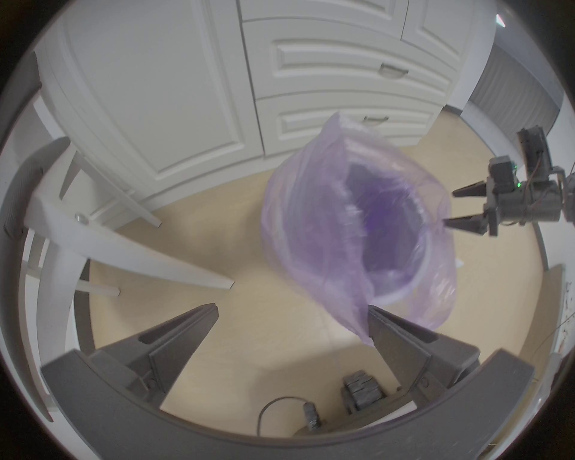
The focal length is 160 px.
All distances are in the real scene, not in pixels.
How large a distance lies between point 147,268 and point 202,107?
35.0 cm

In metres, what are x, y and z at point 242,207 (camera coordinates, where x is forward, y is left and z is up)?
(0.486, 0.145, 0.075)

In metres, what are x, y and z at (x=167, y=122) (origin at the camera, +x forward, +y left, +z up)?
(0.260, 0.281, 0.253)

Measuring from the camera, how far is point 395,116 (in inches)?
16.42

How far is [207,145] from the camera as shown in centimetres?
36.4

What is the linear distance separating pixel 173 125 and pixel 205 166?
0.511 ft

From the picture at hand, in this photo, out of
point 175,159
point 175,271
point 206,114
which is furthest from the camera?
point 175,159

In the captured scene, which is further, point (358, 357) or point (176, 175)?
point (176, 175)

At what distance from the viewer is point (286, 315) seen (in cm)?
36.2

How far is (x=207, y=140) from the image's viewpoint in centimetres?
34.8

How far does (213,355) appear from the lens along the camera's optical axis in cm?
32.0

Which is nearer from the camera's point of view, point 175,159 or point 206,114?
point 206,114

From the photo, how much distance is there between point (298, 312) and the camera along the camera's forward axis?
0.364 meters

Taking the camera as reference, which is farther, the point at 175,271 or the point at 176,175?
the point at 176,175

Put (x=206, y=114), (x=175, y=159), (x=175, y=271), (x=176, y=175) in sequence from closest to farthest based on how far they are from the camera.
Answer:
1. (x=175, y=271)
2. (x=206, y=114)
3. (x=175, y=159)
4. (x=176, y=175)

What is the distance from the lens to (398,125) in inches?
18.07

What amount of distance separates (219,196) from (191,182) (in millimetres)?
108

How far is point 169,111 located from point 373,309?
474 mm

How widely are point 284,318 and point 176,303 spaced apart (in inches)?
12.66

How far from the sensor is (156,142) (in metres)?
0.288

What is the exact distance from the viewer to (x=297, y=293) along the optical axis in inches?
15.19

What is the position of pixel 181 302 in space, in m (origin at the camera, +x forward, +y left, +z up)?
(0.375, 0.311, -0.212)

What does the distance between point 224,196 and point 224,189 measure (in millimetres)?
30
